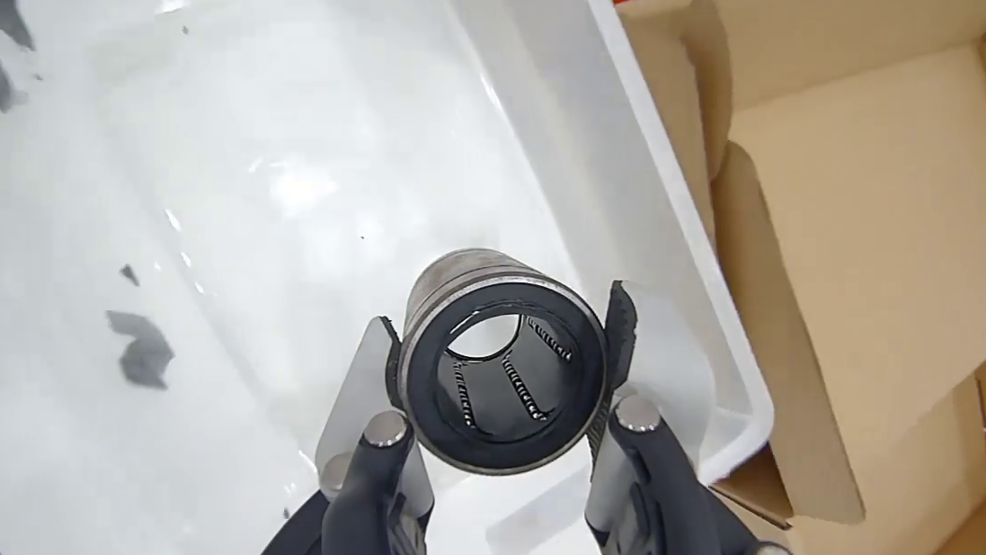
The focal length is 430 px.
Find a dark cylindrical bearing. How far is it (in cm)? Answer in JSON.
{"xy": [510, 407], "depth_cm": 10.6}
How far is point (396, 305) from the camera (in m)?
0.216
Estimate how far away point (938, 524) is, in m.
0.356
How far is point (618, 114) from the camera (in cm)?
18.0
